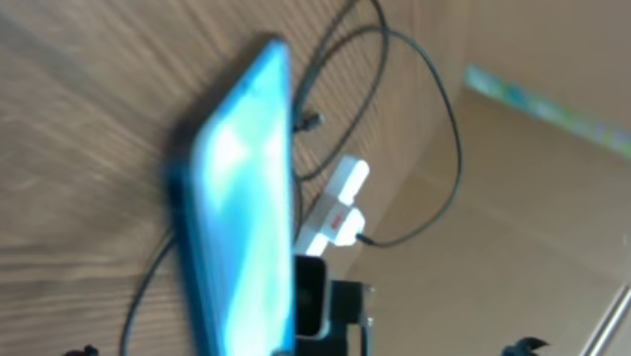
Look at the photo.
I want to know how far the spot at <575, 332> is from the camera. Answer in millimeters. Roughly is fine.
906 millimetres
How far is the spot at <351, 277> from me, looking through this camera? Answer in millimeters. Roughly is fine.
1016 millimetres
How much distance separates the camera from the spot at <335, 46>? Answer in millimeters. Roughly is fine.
454 millimetres
